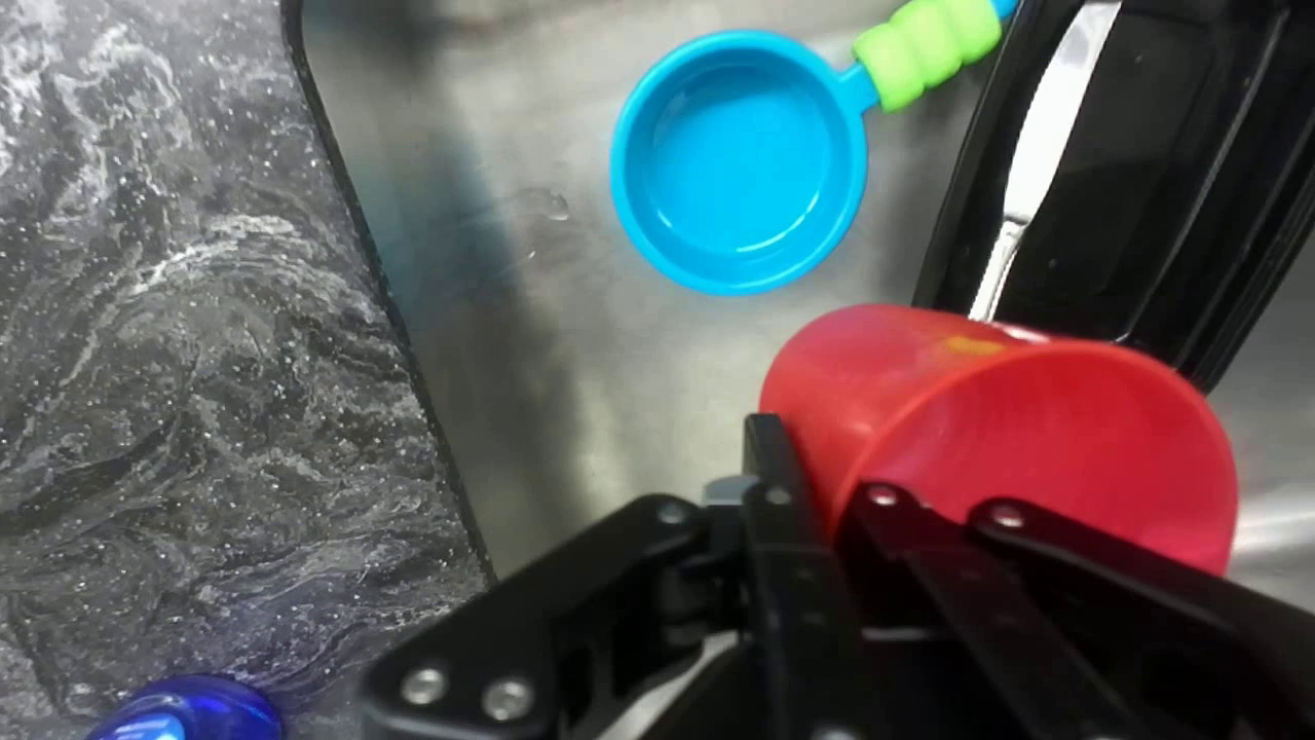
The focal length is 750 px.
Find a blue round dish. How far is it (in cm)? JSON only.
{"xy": [742, 142], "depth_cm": 37.0}
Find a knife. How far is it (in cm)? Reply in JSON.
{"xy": [1061, 88], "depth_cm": 35.4}
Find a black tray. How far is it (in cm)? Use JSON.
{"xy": [1171, 227], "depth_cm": 38.0}
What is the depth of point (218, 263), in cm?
28.6
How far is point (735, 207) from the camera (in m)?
0.385
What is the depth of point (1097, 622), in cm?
10.8
